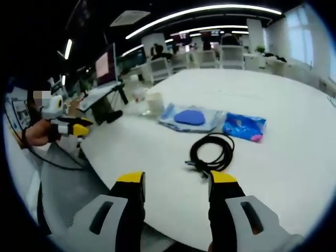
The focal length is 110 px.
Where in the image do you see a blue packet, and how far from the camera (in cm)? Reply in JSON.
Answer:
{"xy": [245, 128], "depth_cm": 27.3}

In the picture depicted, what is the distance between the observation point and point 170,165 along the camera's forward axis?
0.823ft

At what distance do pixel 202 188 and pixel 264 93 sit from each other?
1.807 feet

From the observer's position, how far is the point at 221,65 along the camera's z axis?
169.0 centimetres

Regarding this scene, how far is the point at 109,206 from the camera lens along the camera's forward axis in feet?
0.163

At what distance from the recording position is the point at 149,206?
0.176 metres

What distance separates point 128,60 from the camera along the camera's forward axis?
12.159ft

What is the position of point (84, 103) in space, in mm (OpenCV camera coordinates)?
(-507, -113, 483)

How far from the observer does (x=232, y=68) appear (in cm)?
163.5

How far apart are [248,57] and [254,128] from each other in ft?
9.385

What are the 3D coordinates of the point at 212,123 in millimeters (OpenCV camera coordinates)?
(115, 1, 308)

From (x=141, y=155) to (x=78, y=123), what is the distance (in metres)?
0.233

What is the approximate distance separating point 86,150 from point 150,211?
0.387m

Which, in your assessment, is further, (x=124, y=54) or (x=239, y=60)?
(x=124, y=54)

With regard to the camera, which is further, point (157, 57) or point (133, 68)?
point (133, 68)

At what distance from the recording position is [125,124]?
1.488ft

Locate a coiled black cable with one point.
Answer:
(212, 152)

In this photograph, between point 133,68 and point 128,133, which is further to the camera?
point 133,68

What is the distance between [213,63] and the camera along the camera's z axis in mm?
2213
